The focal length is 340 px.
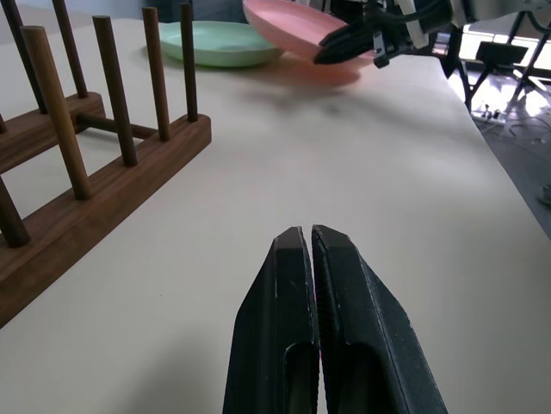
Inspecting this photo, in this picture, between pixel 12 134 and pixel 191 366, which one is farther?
pixel 12 134

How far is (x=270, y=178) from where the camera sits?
0.247 m

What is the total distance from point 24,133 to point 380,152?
0.280 meters

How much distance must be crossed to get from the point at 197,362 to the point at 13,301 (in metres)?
0.087

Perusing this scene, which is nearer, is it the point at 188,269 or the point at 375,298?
the point at 375,298

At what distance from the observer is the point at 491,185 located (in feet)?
0.880

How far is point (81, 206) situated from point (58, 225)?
17mm

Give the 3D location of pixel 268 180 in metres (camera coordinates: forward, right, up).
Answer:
(0.246, -0.005, 0.019)

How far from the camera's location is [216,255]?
18.4 cm

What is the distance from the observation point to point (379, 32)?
13.80 inches

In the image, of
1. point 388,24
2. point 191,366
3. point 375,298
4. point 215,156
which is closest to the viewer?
point 375,298

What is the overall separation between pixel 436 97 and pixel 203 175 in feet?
1.118

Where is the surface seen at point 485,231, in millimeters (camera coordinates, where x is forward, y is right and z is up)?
(220, 138, -16)

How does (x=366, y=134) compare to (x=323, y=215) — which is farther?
(x=366, y=134)

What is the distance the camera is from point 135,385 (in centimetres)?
12.6

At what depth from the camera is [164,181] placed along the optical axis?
9.31 inches

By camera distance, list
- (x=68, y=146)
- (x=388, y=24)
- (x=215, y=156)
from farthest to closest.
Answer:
(x=388, y=24) > (x=215, y=156) > (x=68, y=146)

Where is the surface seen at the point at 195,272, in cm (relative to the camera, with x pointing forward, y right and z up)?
(17.3, -4.1, -3.3)

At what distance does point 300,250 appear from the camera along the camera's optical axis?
8.0 centimetres

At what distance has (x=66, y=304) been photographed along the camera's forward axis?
0.153 metres

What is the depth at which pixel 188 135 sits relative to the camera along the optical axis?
0.858 ft

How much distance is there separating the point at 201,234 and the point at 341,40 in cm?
29.2
